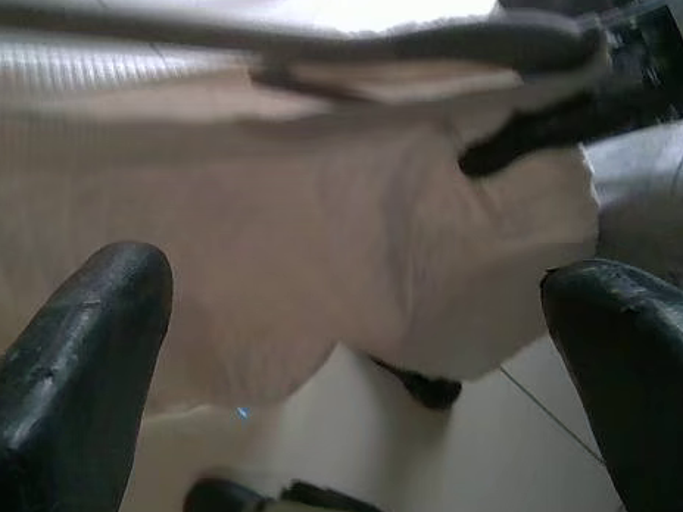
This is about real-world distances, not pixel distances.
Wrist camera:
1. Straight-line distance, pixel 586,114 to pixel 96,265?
Best guess: 0.216 m.
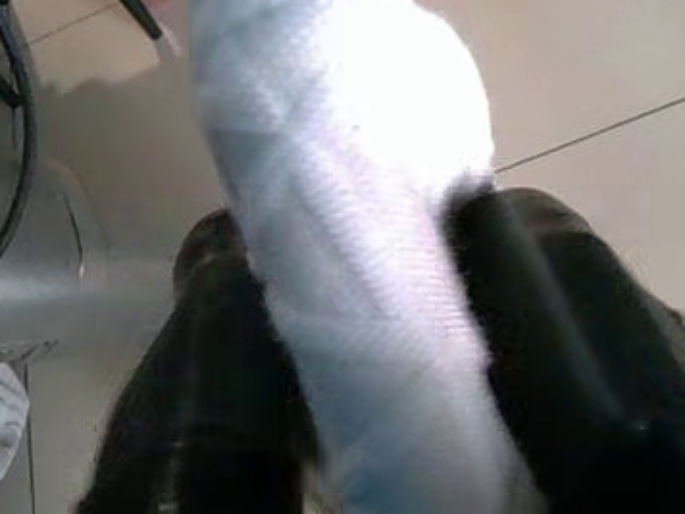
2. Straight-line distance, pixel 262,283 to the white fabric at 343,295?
Best guess: 0.008 m.
